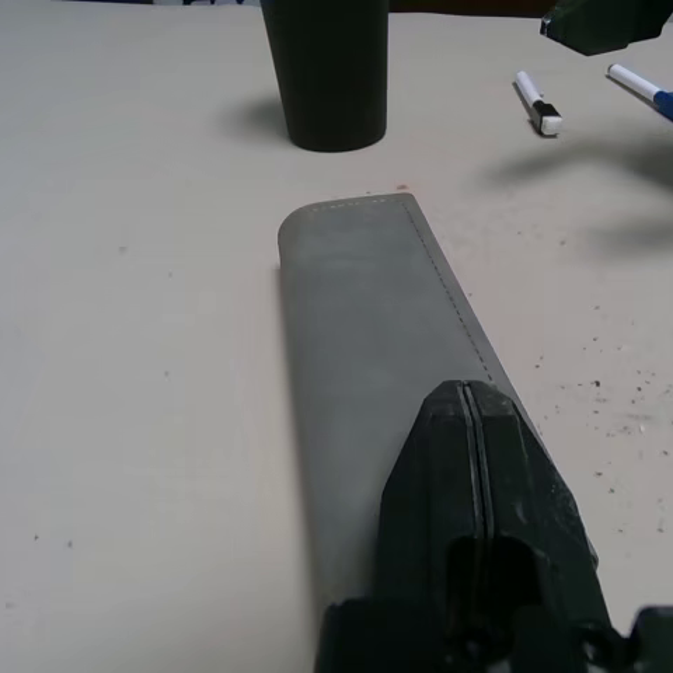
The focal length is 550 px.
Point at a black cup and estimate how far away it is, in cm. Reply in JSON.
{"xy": [327, 42], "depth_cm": 27.4}
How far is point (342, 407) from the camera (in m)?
0.13
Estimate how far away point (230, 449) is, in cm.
15.8
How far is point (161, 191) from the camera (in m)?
0.28
